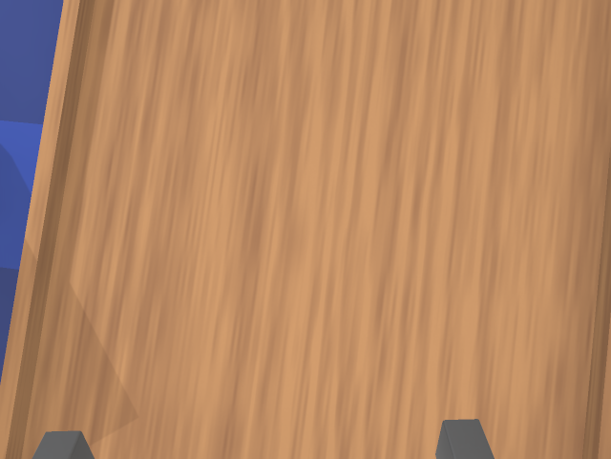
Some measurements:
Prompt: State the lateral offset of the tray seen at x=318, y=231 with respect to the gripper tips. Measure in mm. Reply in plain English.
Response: Measured sideways from the fingers, the position of the tray is 14 mm to the right.

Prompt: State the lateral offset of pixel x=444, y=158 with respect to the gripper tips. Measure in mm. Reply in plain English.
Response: Measured sideways from the fingers, the position of pixel x=444, y=158 is 58 mm to the right.

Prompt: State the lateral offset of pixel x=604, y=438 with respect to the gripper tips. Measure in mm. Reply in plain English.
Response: Measured sideways from the fingers, the position of pixel x=604, y=438 is 100 mm to the right.

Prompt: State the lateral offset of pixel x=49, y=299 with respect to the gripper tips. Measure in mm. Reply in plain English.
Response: Measured sideways from the fingers, the position of pixel x=49, y=299 is 82 mm to the left.

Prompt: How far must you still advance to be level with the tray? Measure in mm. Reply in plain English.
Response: The axial distance from the jaws to the tray is 79 mm.

